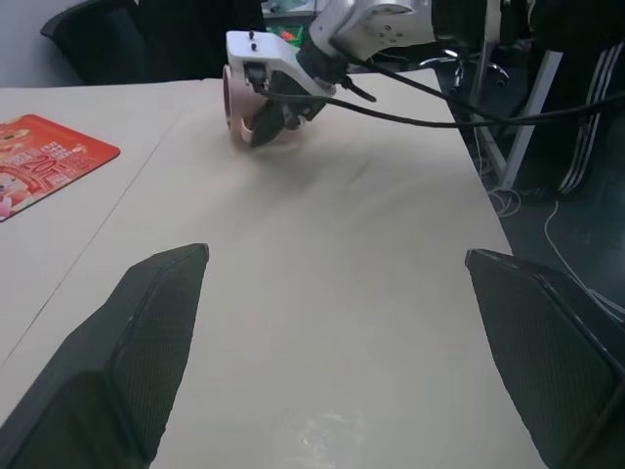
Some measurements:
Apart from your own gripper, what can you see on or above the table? I can see a flat red mat with printed pictures and writing, another robot arm, a pink rounded object at its gripper, and a black cable.
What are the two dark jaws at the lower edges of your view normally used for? They are used for gripping and holding objects.
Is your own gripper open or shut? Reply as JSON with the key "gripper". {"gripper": "open"}
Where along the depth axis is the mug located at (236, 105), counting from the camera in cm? I'd estimate 41 cm.
